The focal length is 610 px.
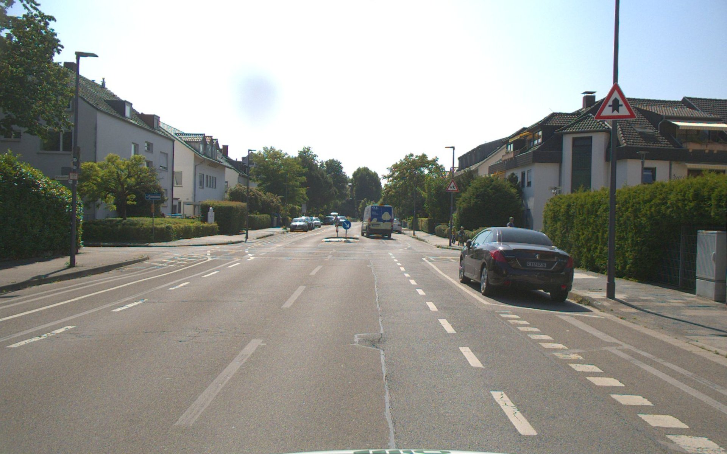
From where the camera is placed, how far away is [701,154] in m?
40.9

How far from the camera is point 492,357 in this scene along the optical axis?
673 centimetres

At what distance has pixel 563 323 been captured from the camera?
9.38m

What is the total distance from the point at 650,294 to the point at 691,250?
9.41 feet

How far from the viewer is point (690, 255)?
1516cm

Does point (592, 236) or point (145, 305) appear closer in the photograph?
point (145, 305)

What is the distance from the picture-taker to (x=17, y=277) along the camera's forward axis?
1425 cm

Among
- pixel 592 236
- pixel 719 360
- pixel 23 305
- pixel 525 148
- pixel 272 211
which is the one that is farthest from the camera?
pixel 272 211

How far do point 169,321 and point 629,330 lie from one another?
22.3ft

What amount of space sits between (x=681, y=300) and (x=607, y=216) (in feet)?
19.6

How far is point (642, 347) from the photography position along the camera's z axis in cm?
785

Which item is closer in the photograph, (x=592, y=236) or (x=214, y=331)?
(x=214, y=331)

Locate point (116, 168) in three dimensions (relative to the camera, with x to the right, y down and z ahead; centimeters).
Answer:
(-1491, -311, 3600)

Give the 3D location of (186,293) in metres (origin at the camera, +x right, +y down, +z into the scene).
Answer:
(-3.62, 1.31, 12.06)

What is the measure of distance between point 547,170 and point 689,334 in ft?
121

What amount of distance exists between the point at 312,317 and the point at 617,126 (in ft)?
128

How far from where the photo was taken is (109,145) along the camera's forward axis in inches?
1580

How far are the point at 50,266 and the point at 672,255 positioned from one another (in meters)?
17.0

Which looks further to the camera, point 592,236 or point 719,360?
point 592,236

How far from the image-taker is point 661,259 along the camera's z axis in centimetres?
1698

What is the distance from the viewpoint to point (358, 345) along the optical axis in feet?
23.7

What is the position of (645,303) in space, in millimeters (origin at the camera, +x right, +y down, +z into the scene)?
(5475, 1510, 12142)

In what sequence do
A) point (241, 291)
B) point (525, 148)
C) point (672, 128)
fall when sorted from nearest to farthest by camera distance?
point (241, 291)
point (672, 128)
point (525, 148)
